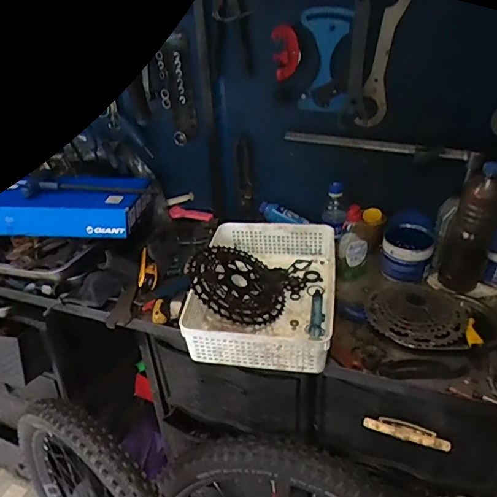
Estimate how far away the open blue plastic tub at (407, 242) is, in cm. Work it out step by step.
Opposite edges: (408, 210), (408, 282)
Actual span across the view: about 15.9 cm
Apparent span = 282 - 210 = 72 px
Focal length: about 450 px
Depth = focal length * actual span / apparent span = 450 * 15.9 / 72 = 99.4 cm
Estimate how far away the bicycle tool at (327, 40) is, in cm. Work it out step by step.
Opposite edges: (327, 5), (321, 111)
Actual span across the view: about 21.2 cm
Apparent span = sqrt((327 - 321)^2 + (111 - 5)^2) = 106 px
Depth = focal length * actual span / apparent span = 450 * 21.2 / 106 = 90.0 cm
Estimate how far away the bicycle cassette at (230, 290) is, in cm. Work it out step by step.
Opposite edges: (186, 265), (283, 310)
Actual span across the view: about 20.7 cm
Apparent span = sqrt((283 - 186)^2 + (310 - 265)^2) = 107 px
Depth = focal length * actual span / apparent span = 450 * 20.7 / 107 = 87.1 cm
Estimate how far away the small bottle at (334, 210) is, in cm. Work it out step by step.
Opposite edges: (336, 181), (336, 239)
Actual span across the view: about 13.4 cm
Apparent span = 239 - 181 = 58 px
Depth = focal length * actual span / apparent span = 450 * 13.4 / 58 = 104.0 cm
